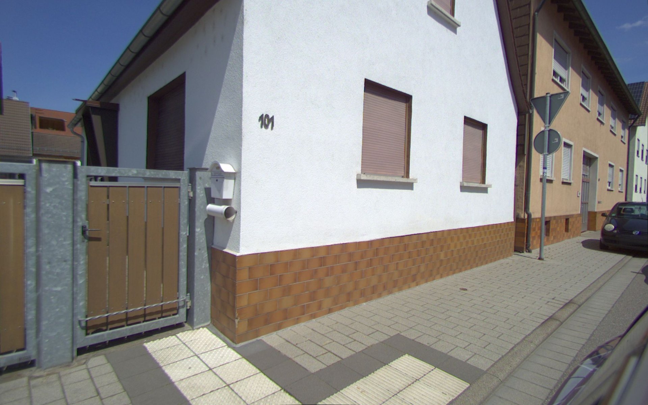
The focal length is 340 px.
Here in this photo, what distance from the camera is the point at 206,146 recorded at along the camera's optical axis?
3789mm

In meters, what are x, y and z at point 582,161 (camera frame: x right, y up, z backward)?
(9.98, 1.38, -12.74)

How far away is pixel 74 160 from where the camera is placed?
8.92 ft

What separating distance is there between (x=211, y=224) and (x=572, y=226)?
518 inches

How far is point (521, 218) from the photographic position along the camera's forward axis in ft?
28.8

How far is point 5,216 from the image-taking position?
252cm

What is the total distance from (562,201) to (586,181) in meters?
5.07

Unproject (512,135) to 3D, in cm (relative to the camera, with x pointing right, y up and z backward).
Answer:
(451, 142, -783)

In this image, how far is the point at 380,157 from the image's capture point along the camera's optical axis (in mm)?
4666

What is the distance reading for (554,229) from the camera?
34.1ft

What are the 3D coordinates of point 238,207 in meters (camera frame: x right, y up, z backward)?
(-0.80, -0.08, -3.26)

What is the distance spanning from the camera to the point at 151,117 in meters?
5.63

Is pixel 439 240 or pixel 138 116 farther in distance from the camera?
pixel 138 116

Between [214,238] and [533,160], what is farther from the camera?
[533,160]

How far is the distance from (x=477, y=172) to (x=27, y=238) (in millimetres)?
6981

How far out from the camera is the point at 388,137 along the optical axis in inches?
189

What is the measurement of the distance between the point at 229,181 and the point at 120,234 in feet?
3.57

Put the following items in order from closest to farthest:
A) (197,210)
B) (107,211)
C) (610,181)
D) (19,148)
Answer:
(107,211) < (197,210) < (610,181) < (19,148)

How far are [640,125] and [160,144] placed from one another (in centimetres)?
3287

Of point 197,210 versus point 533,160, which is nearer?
point 197,210

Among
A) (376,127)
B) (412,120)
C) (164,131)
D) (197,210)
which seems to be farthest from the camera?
(164,131)

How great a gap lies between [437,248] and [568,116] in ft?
30.2

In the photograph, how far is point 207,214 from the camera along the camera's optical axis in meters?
3.53
